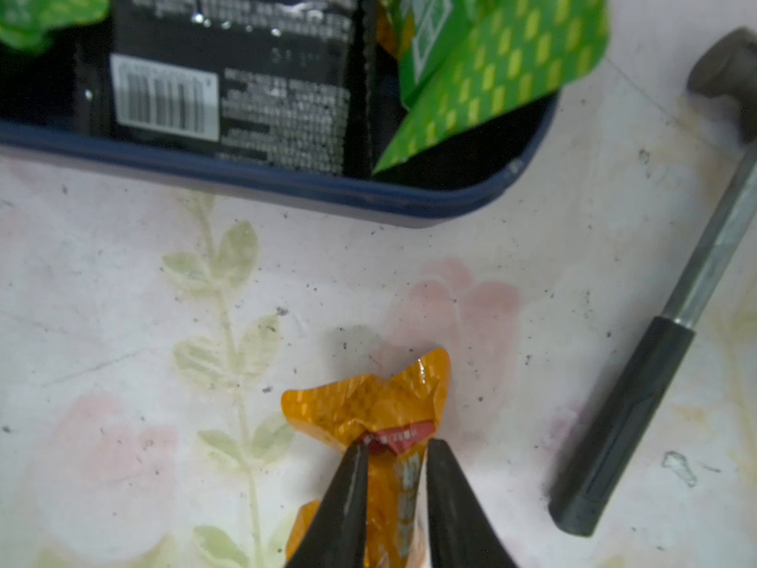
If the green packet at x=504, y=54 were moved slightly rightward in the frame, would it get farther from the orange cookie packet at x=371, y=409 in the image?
yes
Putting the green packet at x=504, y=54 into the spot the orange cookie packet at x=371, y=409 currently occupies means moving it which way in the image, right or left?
left
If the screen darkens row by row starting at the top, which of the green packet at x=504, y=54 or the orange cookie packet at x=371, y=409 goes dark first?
the green packet
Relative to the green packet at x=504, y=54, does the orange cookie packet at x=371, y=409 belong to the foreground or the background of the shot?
the background
